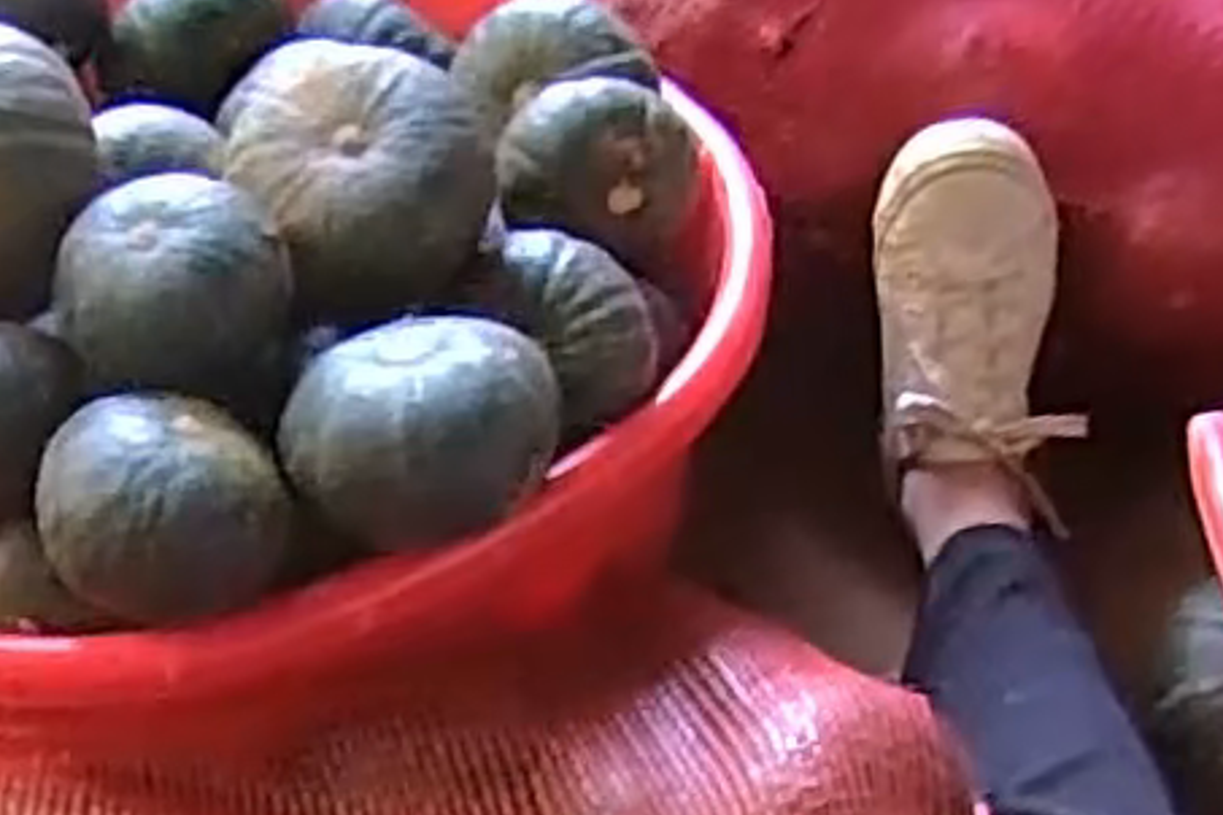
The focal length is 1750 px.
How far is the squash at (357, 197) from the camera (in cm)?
66.6
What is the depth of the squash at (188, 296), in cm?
61.7
